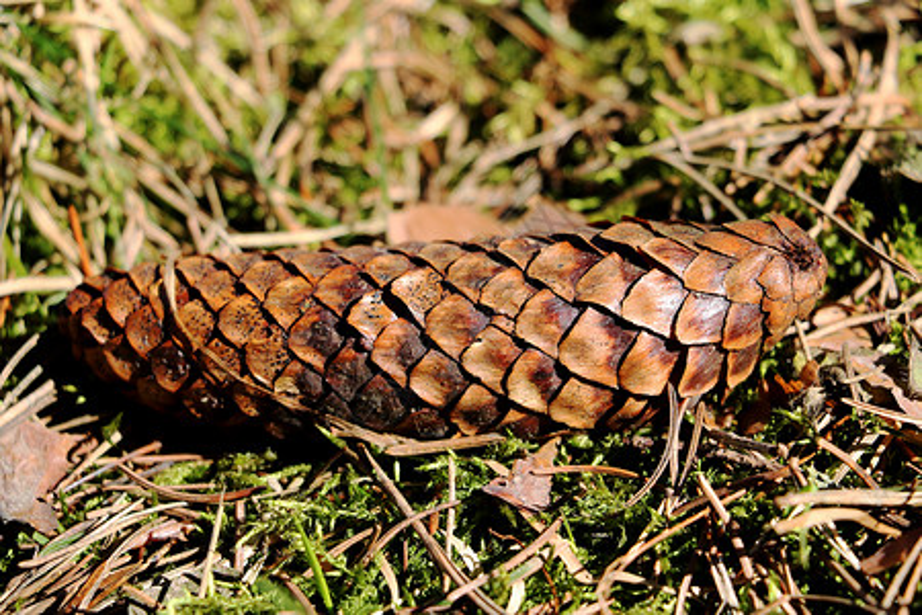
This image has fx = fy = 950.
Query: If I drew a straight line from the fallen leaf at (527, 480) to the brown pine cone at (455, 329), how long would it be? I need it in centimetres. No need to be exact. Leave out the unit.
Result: 3
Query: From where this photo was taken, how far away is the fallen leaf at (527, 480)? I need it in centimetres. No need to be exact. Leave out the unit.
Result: 15
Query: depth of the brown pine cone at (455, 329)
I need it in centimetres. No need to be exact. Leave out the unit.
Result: 15
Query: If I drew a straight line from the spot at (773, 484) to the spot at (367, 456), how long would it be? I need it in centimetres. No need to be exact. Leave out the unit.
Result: 6
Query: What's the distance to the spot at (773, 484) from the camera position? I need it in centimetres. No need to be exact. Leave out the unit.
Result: 15
